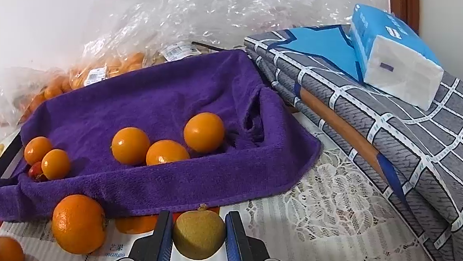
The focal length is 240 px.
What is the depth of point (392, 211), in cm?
12.5
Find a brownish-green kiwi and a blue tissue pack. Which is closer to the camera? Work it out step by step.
Brownish-green kiwi: pixel (199, 234), depth ~ 10.3 cm
Blue tissue pack: pixel (393, 57), depth ~ 15.8 cm
Depths: 10.3 < 15.8
Closer to the camera: brownish-green kiwi
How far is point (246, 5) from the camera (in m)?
0.364
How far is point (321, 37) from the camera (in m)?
0.265
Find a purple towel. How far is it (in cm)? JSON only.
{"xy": [155, 180], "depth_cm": 15.9}
